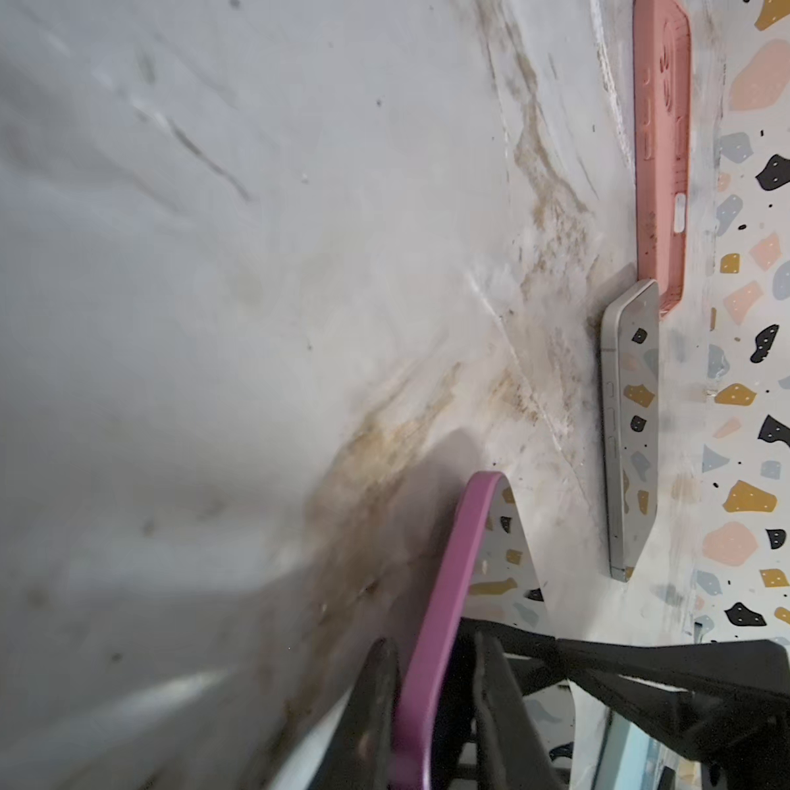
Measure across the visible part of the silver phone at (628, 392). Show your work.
Real span ≈ 14.7 cm
Endpoints: (627, 581), (630, 288)
Span in pixels = √((630 - 627)² + (581 - 288)²) = 293 px
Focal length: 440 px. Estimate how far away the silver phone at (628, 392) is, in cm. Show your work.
Depth = focal length × real span / span in pixels = 440 × 14.7 / 293 = 22.1 cm
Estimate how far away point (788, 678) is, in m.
0.151
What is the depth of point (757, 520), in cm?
54.8
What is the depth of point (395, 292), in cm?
10.0
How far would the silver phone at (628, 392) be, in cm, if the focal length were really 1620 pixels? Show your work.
Depth = focal length × real span / span in pixels = 1620 × 14.7 / 293 = 81.3 cm
